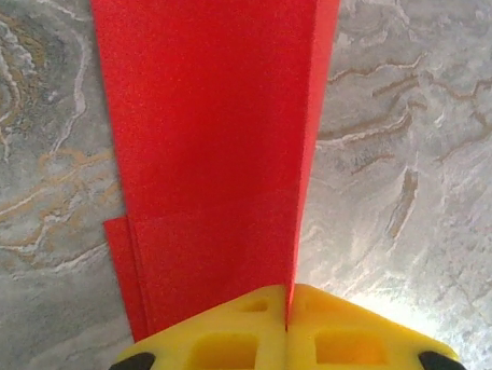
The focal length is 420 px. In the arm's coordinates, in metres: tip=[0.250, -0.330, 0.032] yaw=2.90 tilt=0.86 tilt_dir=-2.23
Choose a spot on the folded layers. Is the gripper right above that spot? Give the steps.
Folded layers: pixel (207, 96)
Where the gripper would land: (258, 307)
Error right in the image ≈ -0.017 m
Error up in the image ≈ 0.052 m
Image right, in the arm's axes = (cos(yaw), sin(yaw)) = (cos(2.90), sin(2.90)) = (-0.971, 0.239)
Image up, in the arm's axes = (-sin(yaw), cos(yaw)) = (-0.239, -0.971)
Move = error right * image right + error up * image up = -0.017 * (-0.971, 0.239) + 0.052 * (-0.239, -0.971) = (0.004, -0.055) m
New position = tip + move = (0.250, -0.330) + (0.004, -0.055) = (0.254, -0.385) m
Distance to move = sqrt(0.004^2 + (-0.055)^2) = 0.055 m
Lined up (within 0.02 m)? 0.055 >= 0.02, so no
